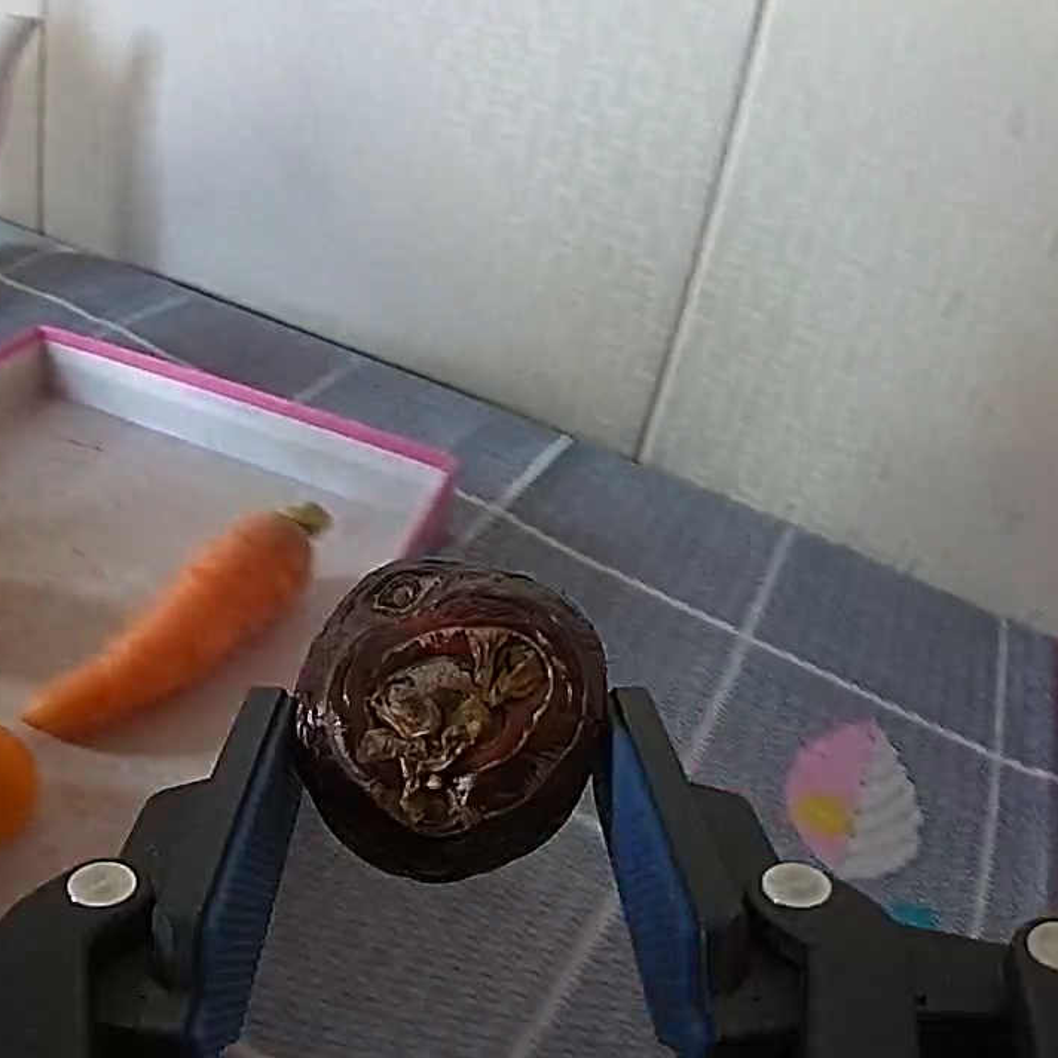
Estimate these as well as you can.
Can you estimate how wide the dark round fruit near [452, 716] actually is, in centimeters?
3.9 centimeters
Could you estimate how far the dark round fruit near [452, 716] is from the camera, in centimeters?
10.6 centimeters
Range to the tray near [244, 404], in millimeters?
330 millimeters
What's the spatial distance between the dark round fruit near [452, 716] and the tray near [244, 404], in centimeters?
24.2 centimeters
